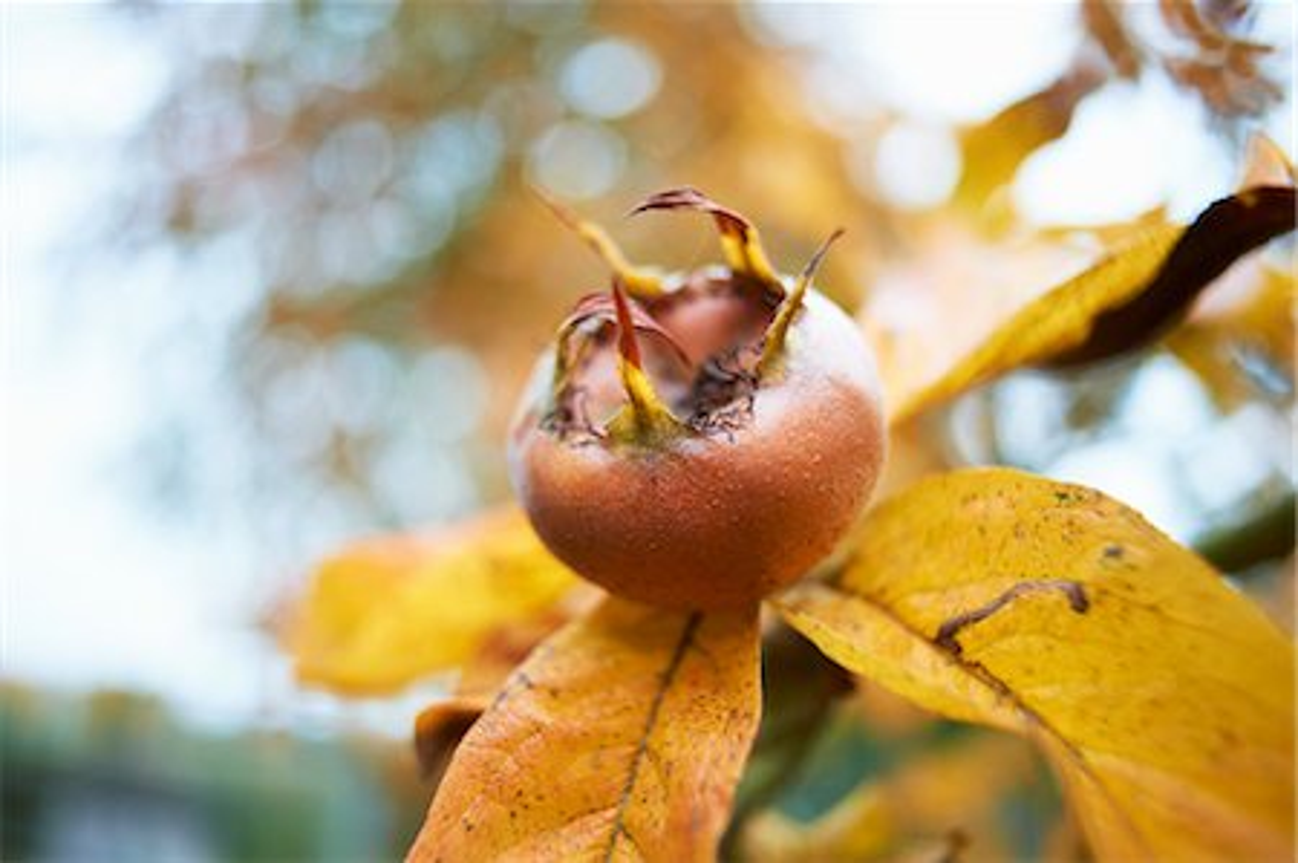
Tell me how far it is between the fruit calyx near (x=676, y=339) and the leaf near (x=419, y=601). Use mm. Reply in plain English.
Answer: approx 69 millimetres
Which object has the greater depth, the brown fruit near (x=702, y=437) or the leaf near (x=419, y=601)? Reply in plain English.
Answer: It's the leaf.
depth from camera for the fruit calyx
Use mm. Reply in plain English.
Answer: I'd say 212 millimetres.
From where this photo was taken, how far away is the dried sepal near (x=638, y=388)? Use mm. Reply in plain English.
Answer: About 189 millimetres.
